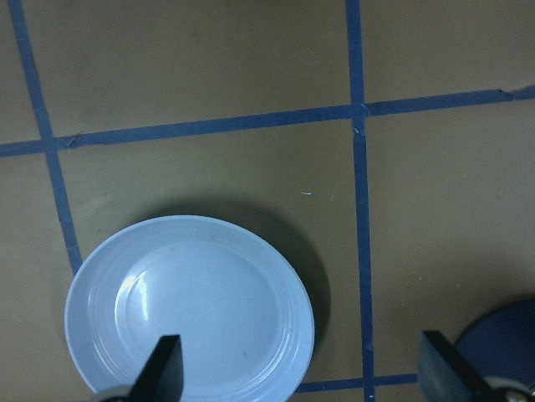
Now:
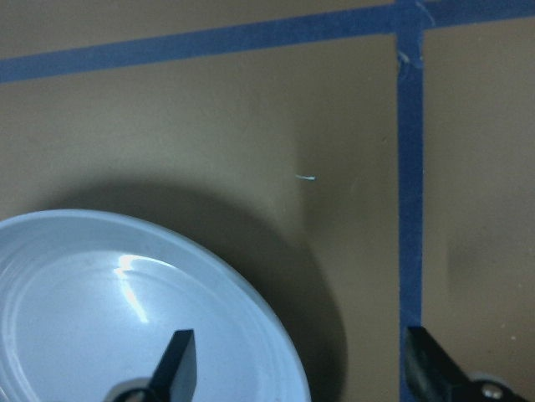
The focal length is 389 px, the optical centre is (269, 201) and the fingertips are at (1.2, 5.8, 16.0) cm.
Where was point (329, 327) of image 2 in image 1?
[320, 279]
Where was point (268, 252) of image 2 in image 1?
[285, 236]
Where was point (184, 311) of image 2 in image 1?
[234, 273]
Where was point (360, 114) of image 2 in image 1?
[334, 159]
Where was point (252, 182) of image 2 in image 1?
[276, 197]
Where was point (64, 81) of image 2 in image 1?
[167, 142]
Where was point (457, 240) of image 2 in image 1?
[387, 225]
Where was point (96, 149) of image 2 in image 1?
[185, 180]
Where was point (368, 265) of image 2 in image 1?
[341, 241]
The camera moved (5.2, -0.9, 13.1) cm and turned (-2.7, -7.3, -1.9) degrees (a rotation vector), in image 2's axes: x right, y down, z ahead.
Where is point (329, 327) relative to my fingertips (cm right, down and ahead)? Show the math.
In image 1: (320, 279)
Lens distortion: small
With the camera's turn undone = (320, 279) rotated by (2.7, 7.3, 1.9) degrees = (369, 264)
Shift in y = 264 − 327 = -63 px
Pixels from centre = 264 − 201 = 63 px
Depth = (focal length × move down − pixels from centre × move ahead) / shift = (389 × (-0.9) − 63 × 13.1) / (-63) = (-350.1 − 825.3) / (-63) = -1175.4 / (-63) = 18.7 cm
Right of the camera = (x − centre x) × depth / focal length = (329 − 269) × 18.7 / 389 = 2.9 cm
Down from the camera = (y − centre y) × depth / focal length = (327 − 201) × 18.7 / 389 = 6.1 cm
Offset = (right, down, depth) − fingertips = (2.9, 6.1, 18.7) − (1.2, 5.8, 16.0) = (1.7, 0.3, 2.7) cm
Is that point where the fingertips would close? no
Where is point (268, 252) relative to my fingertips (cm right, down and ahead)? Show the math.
In image 1: (285, 236)
Lens distortion: small
With the camera's turn undone = (285, 236) rotated by (2.7, 7.3, 1.9) degrees = (334, 219)
Shift in x = 334 − 268 = 66 px
Pixels from centre = 334 − 269 = 65 px
Depth = (focal length × move right − pixels from centre × move ahead) / shift = (389 × 5.2 − 65 × 13.1) / 66 = (2022.8 − 851.5) / 66 = 1171.3 / 66 = 17.7 cm
Right of the camera = (x − centre x) × depth / focal length = (268 − 269) × 17.7 / 389 = 0.0 cm
Down from the camera = (y − centre y) × depth / focal length = (252 − 201) × 17.7 / 389 = 2.3 cm
Offset = (right, down, depth) − fingertips = (0.0, 2.3, 17.7) − (1.2, 5.8, 16.0) = (-1.2, -3.5, 1.7) cm
Is that point where the fingertips would close? no
